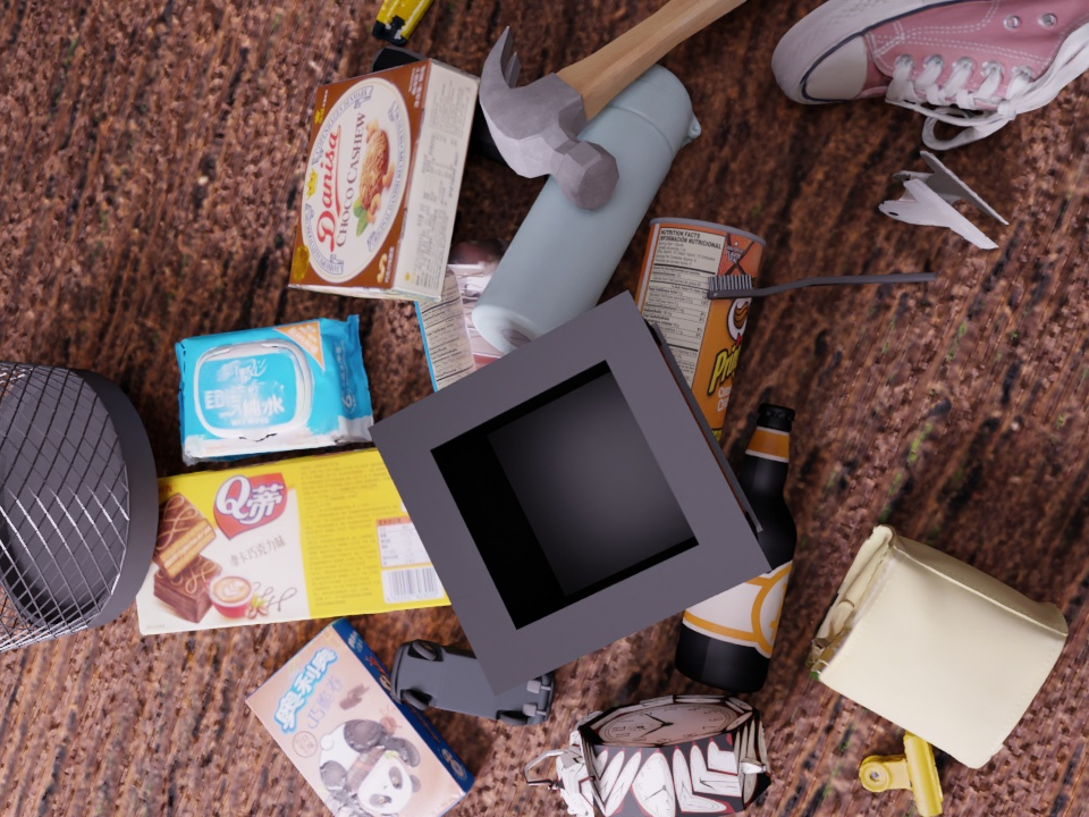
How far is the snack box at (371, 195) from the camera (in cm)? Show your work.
Edge pixels: (403, 65), (366, 298)
Physical size ≈ 15.6 cm
Size in the image = √((403 − 366)² + (298 − 65)²) = 236 px
Focal length ≈ 1040 px
Distance from the camera = focal length × physical size ÷ size in the image = 1040 × 15.6 ÷ 236 = 68.7 cm
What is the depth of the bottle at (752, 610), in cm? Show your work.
Edge pixels: (781, 406), (715, 687)
Physical size ≈ 18.7 cm
Size in the image = √((781 − 715)² + (687 − 406)²) = 289 px
Distance from the camera = focal length × physical size ÷ size in the image = 1040 × 18.7 ÷ 289 = 67.3 cm
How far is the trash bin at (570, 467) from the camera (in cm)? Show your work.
Edge pixels: (506, 354), (639, 631)
Physical size ≈ 16.5 cm
Size in the image = √((639 − 506)² + (631 − 354)²) = 307 px
Distance from the camera = focal length × physical size ÷ size in the image = 1040 × 16.5 ÷ 307 = 55.9 cm
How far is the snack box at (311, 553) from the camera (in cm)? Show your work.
Edge pixels: (135, 608), (436, 573)
Physical size ≈ 21.2 cm
Size in the image = √((436 − 135)² + (608 − 573)²) = 303 px
Distance from the camera = focal length × physical size ÷ size in the image = 1040 × 21.2 ÷ 303 = 72.8 cm
